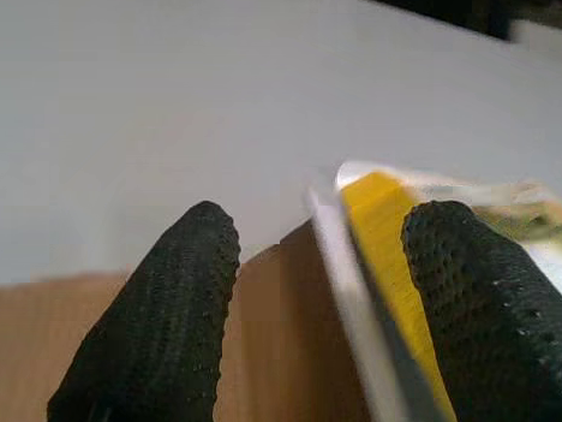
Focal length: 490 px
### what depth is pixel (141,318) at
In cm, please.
~6.6 centimeters.

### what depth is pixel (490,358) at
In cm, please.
~6.8 centimeters.

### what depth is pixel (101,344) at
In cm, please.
~6.4 centimeters.

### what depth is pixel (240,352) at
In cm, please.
~16.3 centimeters.

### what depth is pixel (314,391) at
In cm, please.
~15.5 centimeters.

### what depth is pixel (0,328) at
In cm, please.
~14.4 centimeters.

